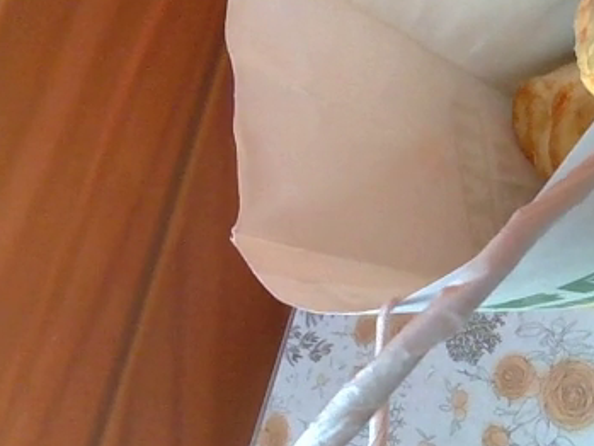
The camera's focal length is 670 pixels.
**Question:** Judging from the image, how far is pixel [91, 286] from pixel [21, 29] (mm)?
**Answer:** 227 millimetres

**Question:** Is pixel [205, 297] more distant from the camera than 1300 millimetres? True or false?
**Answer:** False

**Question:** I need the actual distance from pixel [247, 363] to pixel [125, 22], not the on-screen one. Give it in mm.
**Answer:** 349 millimetres

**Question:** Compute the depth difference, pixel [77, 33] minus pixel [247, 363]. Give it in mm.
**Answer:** -97 millimetres

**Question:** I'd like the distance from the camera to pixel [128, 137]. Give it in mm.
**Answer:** 605 millimetres

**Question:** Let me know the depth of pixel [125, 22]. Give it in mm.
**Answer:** 602 millimetres

